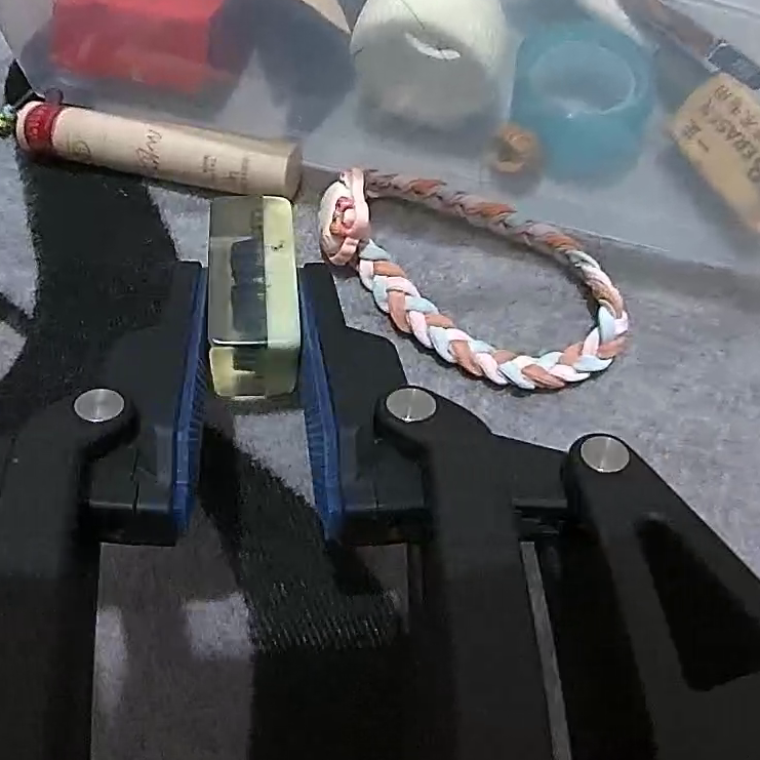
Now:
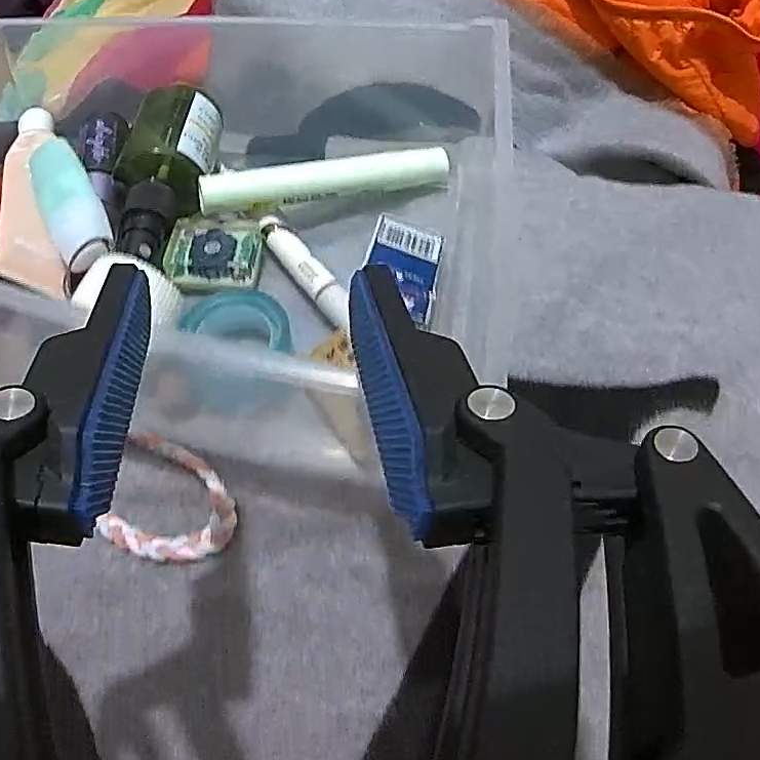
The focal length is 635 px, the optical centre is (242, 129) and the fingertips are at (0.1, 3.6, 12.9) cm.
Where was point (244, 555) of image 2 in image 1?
[633, 372]
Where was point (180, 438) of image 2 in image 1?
[524, 214]
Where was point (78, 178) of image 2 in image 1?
out of view
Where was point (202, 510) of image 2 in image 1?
[570, 311]
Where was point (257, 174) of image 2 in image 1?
out of view
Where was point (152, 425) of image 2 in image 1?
[487, 193]
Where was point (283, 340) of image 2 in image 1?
[643, 94]
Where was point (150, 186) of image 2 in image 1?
out of view
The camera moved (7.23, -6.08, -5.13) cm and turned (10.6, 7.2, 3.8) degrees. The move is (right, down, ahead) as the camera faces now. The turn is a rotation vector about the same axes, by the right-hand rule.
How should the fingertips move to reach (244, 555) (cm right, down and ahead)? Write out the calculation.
Match in image 1: (633, 372)
Lens distortion: too large to triangulate
Depth by eye ≈ 15.8 cm
Right of the camera ≈ 0.1 cm
Down from the camera ≈ 12.7 cm
From the fingertips = (right, down, depth) - fingertips = (0.1, 12.7, 15.8) - (0.1, 3.6, 12.9) = (0.0, 9.1, 2.9) cm
Between the fingers? no
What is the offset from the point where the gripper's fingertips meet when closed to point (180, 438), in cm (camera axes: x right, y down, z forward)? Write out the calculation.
Match in image 1: (524, 214)
Lens distortion: too large to triangulate
Depth by eye ≈ 18.7 cm
Right of the camera ≈ -2.0 cm
Down from the camera ≈ 10.0 cm
From the fingertips = (right, down, depth) - fingertips = (-2.0, 10.0, 18.7) - (0.1, 3.6, 12.9) = (-2.1, 6.4, 5.8) cm
Between the fingers? no
